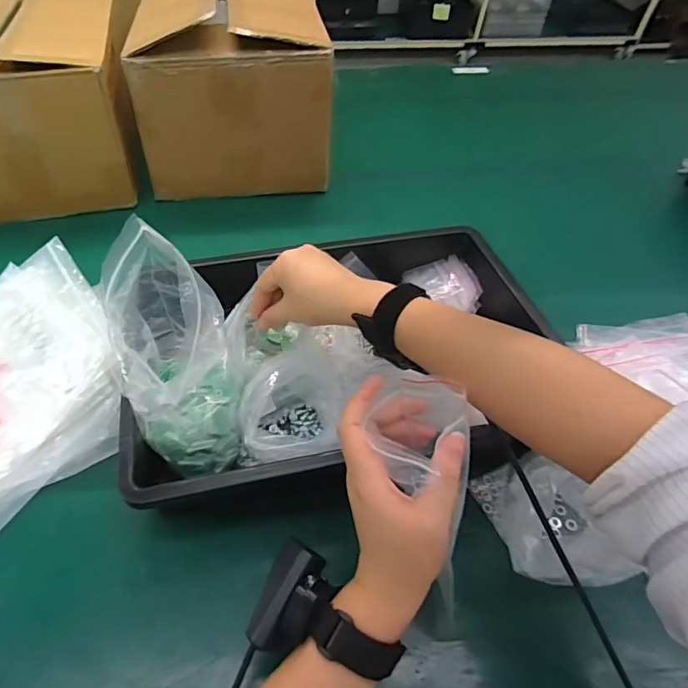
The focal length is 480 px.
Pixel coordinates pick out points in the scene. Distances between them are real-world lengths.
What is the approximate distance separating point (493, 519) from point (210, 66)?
2.147 ft

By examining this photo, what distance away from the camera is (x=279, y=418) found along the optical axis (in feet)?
1.698

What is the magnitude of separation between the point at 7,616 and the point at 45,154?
23.08 inches

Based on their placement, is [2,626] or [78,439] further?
[78,439]

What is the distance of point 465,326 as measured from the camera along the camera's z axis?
38.4cm

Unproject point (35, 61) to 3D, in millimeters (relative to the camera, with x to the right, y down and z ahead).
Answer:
(-416, -381, 580)

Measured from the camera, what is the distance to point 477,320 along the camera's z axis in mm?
384

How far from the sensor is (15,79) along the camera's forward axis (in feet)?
1.863

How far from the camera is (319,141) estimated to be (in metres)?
0.776

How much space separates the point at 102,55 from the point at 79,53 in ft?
0.102

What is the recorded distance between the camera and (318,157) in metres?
0.794

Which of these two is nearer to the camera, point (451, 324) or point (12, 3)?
point (451, 324)

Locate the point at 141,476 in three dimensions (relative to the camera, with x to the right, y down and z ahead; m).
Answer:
(-0.193, 0.125, 0.442)

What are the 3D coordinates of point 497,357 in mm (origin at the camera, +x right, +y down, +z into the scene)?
(107, 8, 366)

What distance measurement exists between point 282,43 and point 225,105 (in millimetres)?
115

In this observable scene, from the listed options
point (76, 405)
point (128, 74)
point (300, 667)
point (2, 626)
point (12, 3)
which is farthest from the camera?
point (12, 3)

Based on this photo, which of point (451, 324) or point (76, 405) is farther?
point (76, 405)

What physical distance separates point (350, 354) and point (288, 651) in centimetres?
28.2

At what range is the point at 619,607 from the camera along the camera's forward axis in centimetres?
41.2

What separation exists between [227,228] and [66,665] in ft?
2.237

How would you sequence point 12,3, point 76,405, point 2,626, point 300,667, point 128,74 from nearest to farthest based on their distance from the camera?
point 300,667
point 2,626
point 76,405
point 128,74
point 12,3

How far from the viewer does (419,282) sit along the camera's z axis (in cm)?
64.9

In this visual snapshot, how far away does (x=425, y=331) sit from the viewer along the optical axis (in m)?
0.393
